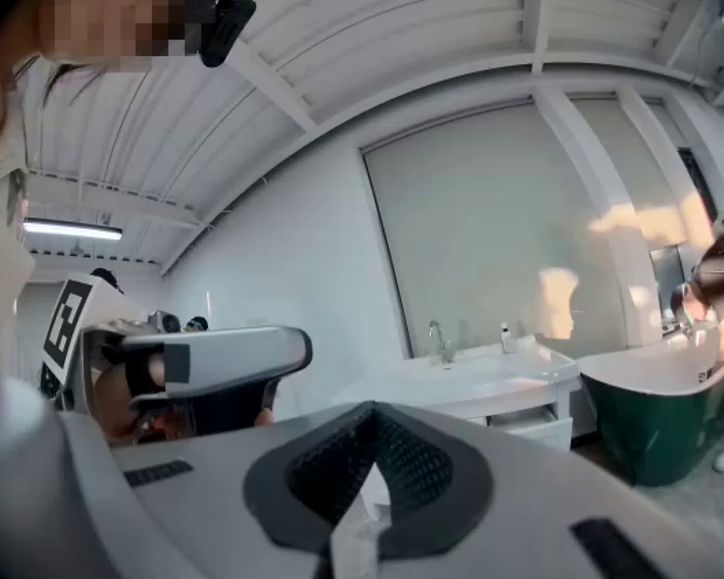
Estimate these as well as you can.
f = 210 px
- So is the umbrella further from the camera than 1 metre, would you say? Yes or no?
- not in this picture
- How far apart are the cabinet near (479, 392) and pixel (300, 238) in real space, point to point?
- about 1.53 metres
